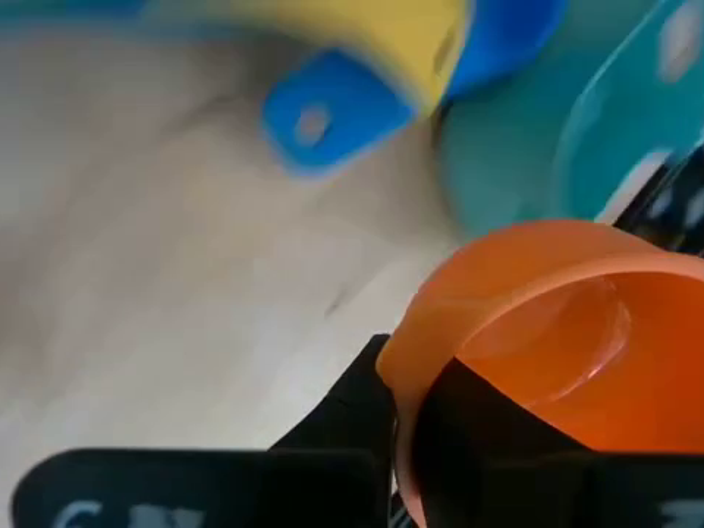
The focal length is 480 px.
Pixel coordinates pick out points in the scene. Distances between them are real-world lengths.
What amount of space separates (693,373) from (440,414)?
0.079 m

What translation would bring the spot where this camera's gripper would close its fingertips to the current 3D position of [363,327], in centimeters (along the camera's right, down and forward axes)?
(-0.5, 0.7, 9.5)

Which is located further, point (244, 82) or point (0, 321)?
point (244, 82)

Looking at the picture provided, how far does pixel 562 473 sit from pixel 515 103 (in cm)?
16.4

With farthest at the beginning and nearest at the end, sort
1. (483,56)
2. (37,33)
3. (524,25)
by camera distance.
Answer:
(524,25) > (483,56) > (37,33)

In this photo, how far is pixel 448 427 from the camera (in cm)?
6.9

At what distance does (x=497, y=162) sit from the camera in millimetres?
180

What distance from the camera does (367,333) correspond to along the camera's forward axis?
0.680ft

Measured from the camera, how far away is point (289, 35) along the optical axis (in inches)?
5.53

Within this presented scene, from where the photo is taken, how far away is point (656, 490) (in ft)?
0.115

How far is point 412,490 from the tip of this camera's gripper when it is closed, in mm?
33

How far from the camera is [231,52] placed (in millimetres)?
130

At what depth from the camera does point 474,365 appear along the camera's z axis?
0.122m

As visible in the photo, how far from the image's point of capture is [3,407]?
117 millimetres

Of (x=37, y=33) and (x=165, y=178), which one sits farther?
(x=165, y=178)

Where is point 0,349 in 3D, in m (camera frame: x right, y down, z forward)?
(-0.085, 0.021, 0.113)

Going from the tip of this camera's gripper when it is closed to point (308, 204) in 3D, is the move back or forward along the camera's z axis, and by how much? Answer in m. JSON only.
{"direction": "forward", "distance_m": 0.055}

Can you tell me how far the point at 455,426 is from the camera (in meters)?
0.066

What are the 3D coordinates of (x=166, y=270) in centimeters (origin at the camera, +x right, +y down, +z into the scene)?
(-5.3, 0.2, 13.6)

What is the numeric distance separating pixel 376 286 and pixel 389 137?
62mm

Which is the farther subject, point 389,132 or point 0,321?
point 389,132

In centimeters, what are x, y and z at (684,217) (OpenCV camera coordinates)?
(44.1, -6.1, 62.6)

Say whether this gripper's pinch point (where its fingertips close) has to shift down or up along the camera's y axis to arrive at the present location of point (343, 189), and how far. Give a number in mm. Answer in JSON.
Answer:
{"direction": "up", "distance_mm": 47}

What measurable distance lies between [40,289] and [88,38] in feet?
0.198

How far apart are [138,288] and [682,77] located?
0.279 meters

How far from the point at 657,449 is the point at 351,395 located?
87mm

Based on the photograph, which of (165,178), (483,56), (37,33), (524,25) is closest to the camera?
(37,33)
